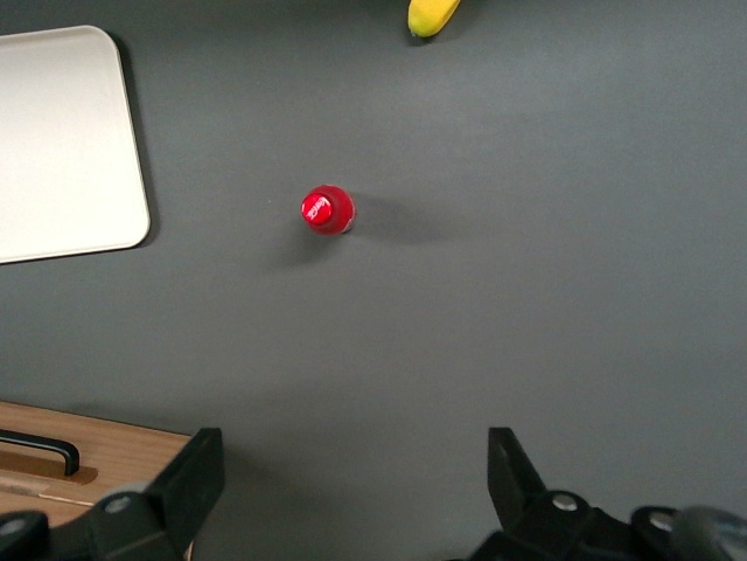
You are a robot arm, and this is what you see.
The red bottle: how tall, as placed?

Its top is 15 cm up.

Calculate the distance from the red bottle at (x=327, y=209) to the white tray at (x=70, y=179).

Straight line: 37 cm.

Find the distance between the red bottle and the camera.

Approximately 41 cm.

